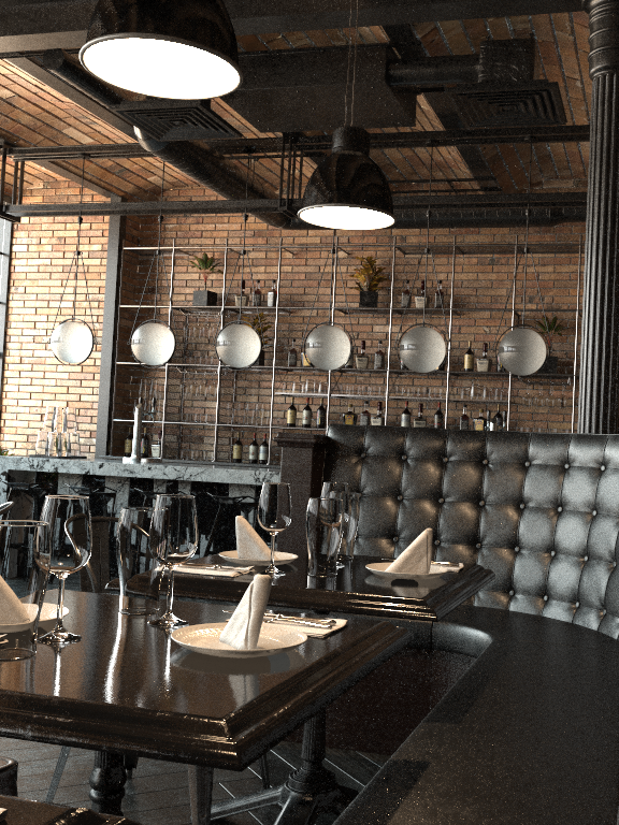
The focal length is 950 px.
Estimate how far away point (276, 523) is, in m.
2.54
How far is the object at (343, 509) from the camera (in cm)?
282.6
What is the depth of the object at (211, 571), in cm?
256.9
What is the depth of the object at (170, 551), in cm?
181.9
